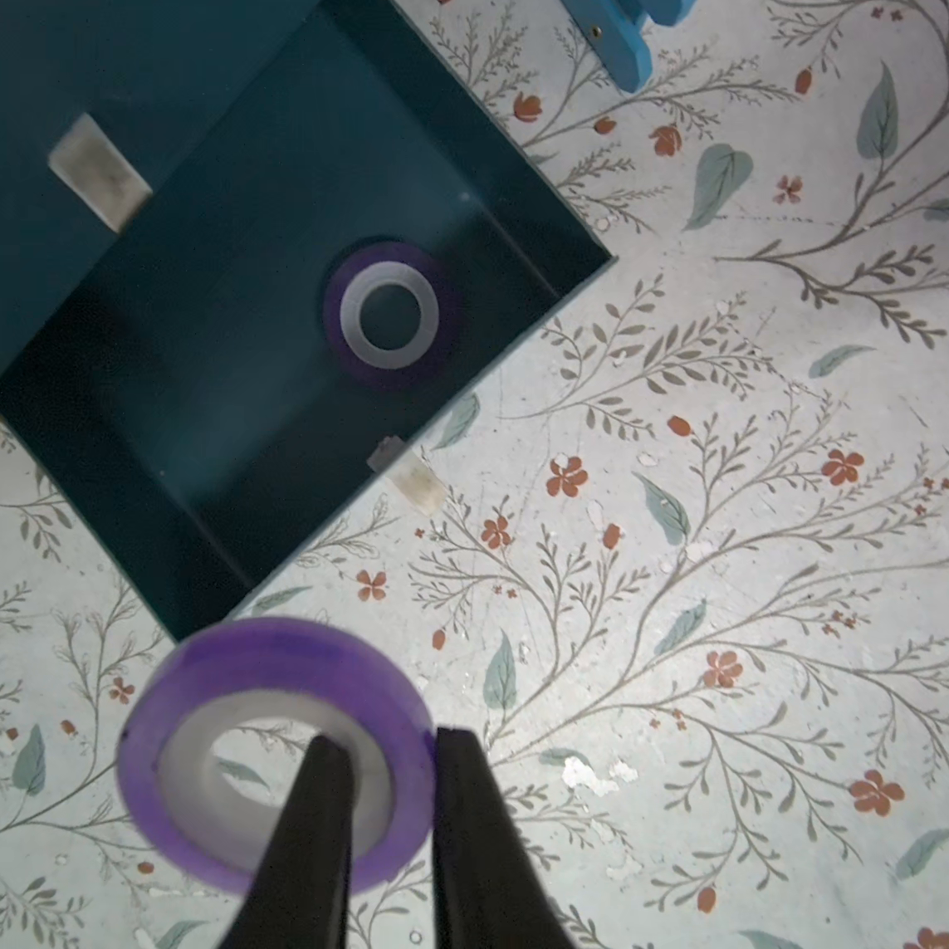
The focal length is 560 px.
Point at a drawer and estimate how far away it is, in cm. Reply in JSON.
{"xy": [188, 407], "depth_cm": 24.2}
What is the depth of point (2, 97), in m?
0.12
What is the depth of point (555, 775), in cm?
23.3
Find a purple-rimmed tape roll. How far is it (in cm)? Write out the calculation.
Pixel: (392, 261)
Opposite edges: (352, 253), (429, 374)
Apparent size = sqrt((429 - 352)^2 + (374 - 253)^2) = 143 px
Physical size ≈ 5.6 cm
Depth = focal length * physical size / apparent size = 560 * 5.6 / 143 = 21.9 cm
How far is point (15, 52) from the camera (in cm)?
11.3
